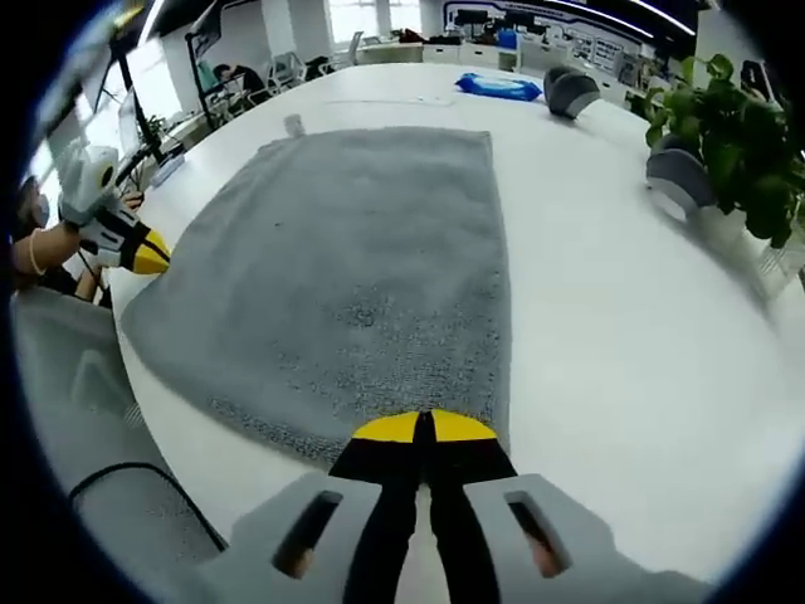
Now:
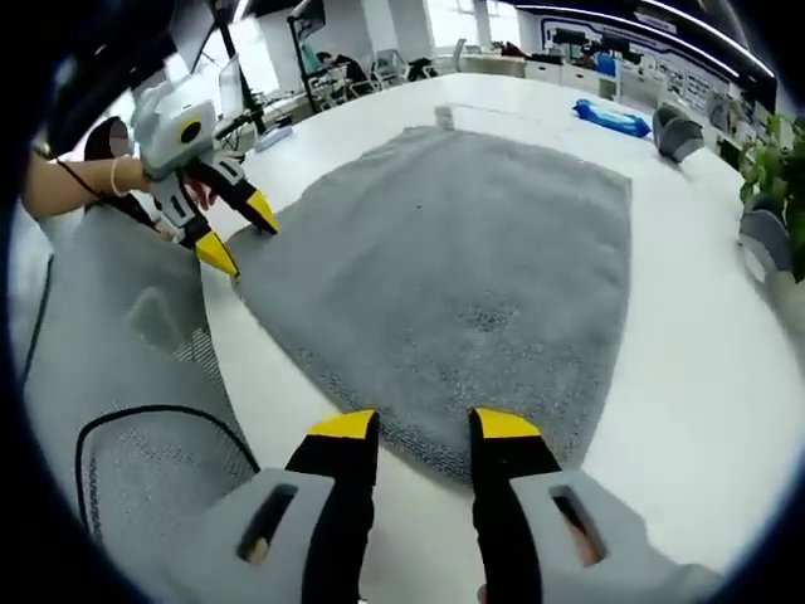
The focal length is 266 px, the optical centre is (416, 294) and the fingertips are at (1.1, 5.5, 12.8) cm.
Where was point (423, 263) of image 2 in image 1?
[295, 275]
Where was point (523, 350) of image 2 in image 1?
[410, 332]
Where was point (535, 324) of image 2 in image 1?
[414, 302]
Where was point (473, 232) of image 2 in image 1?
[337, 230]
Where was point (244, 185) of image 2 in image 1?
[140, 227]
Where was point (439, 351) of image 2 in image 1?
[329, 360]
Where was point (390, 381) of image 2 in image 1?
[293, 403]
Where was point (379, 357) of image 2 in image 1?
[275, 383]
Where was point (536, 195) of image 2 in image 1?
[392, 176]
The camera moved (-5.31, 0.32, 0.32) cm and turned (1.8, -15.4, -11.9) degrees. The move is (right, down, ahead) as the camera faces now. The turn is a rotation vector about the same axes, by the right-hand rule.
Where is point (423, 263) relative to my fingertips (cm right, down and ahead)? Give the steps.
Same point in image 1: (295, 275)
Lens distortion: too large to triangulate
Estimated depth ≈ 19.0 cm
Right of the camera = (x − centre x) × depth ÷ focal length = (423 − 416) × 19.0 ÷ 266 = 0.5 cm
Down from the camera = (y − centre y) × depth ÷ focal length = (263 − 294) × 19.0 ÷ 266 = -2.2 cm
Offset = (right, down, depth) − fingertips = (0.5, -2.2, 19.0) − (1.1, 5.5, 12.8) = (-0.6, -7.7, 6.2) cm
Between the fingers? no
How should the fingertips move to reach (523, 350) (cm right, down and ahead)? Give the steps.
Same point in image 1: (410, 332)
Lens distortion: too large to triangulate
Estimated depth ≈ 14.2 cm
Right of the camera ≈ 6.2 cm
Down from the camera ≈ 3.2 cm
Offset = (right, down, depth) − fingertips = (6.2, 3.2, 14.2) − (1.1, 5.5, 12.8) = (5.1, -2.3, 1.4) cm
Between the fingers? no
